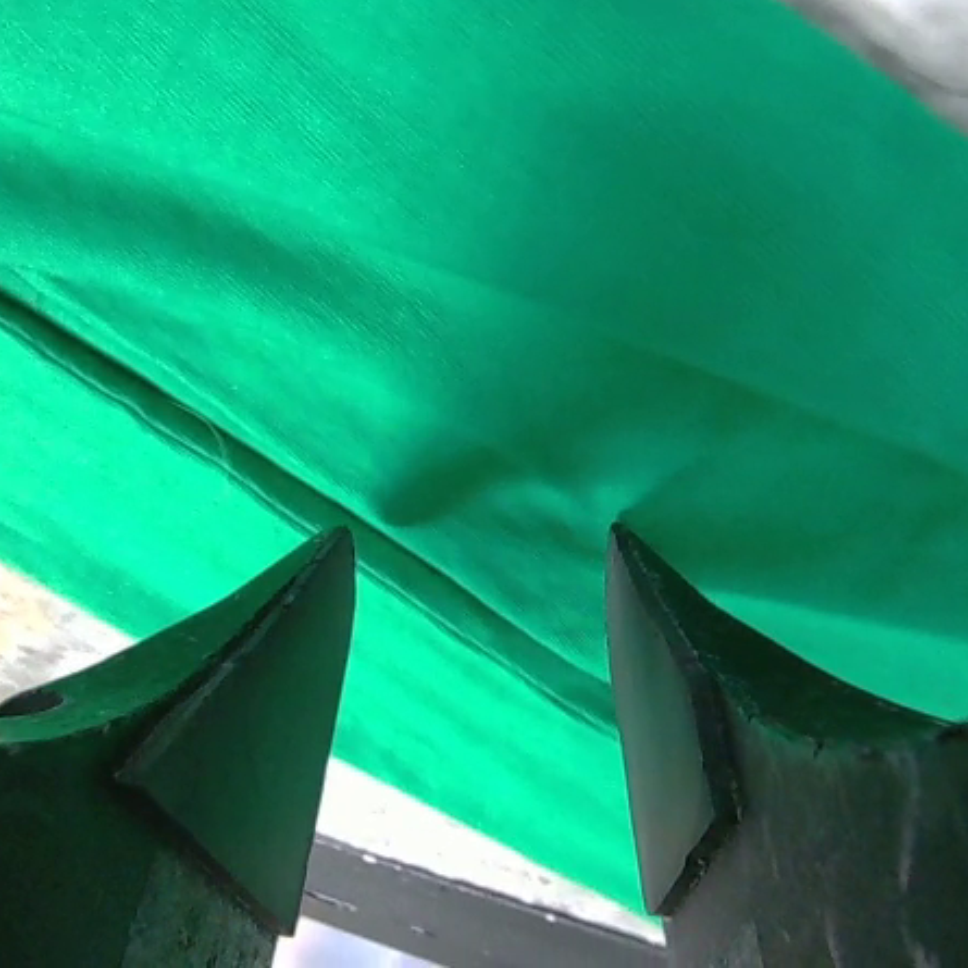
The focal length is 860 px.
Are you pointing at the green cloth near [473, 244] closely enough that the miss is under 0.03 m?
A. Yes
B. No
B

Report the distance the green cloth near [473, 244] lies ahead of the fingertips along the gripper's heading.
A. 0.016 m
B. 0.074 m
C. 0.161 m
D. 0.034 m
A

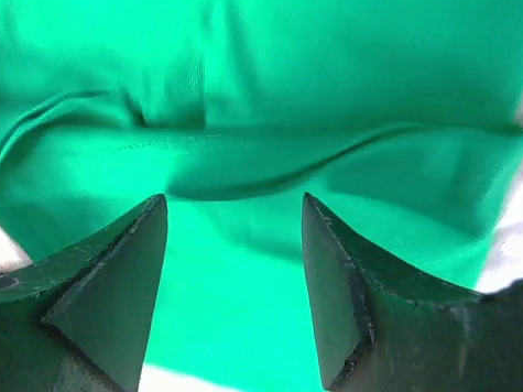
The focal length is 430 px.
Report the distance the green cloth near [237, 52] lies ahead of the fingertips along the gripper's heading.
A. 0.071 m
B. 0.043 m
B

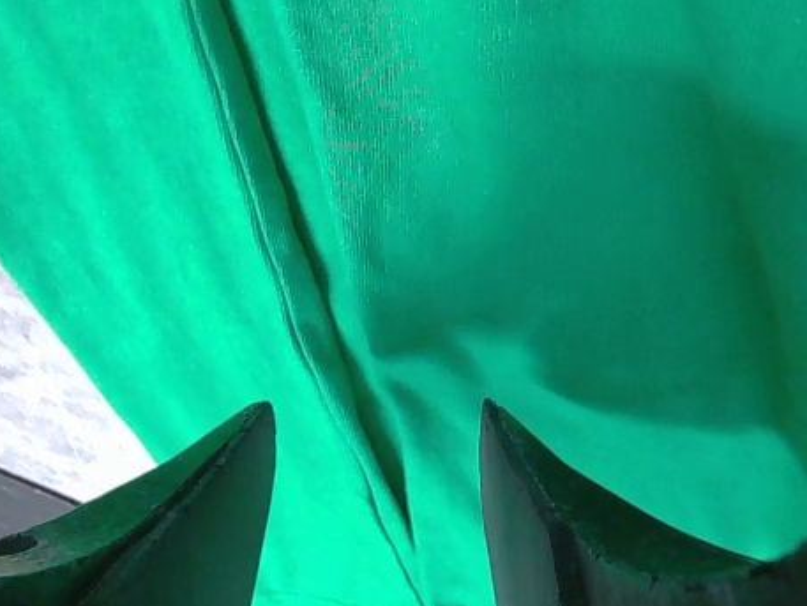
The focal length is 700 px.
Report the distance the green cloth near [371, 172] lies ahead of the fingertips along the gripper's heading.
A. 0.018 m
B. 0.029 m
B

